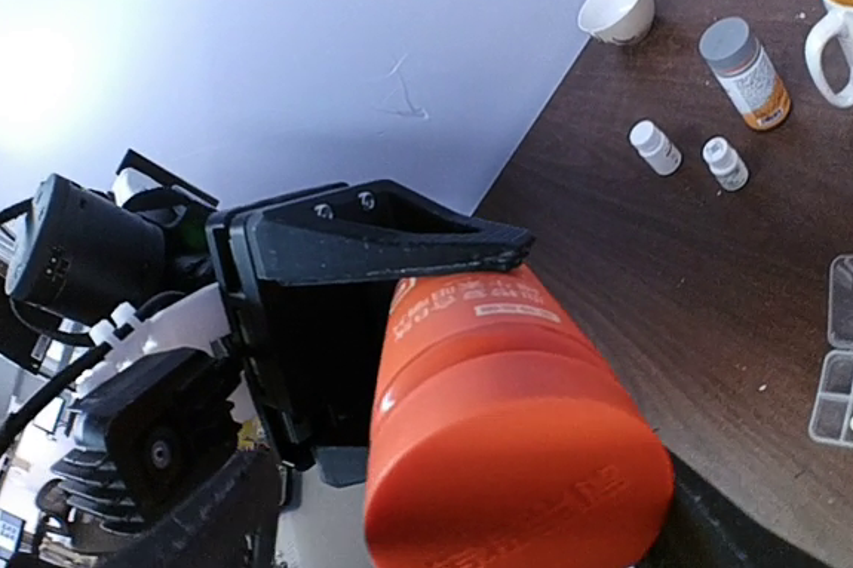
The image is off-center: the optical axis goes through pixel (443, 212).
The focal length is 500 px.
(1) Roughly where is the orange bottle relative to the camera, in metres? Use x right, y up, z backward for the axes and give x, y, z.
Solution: (0.011, -0.036, -0.066)
